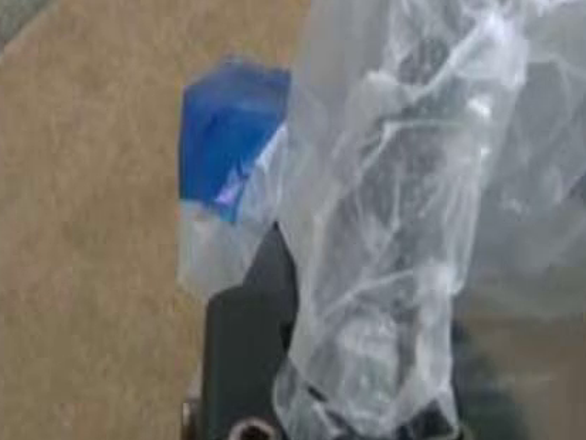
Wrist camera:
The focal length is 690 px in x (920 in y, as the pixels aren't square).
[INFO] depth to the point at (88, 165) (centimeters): 61.3
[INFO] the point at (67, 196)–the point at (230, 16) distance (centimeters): 28.2
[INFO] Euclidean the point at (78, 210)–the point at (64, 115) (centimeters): 8.3
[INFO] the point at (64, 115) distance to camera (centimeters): 62.8
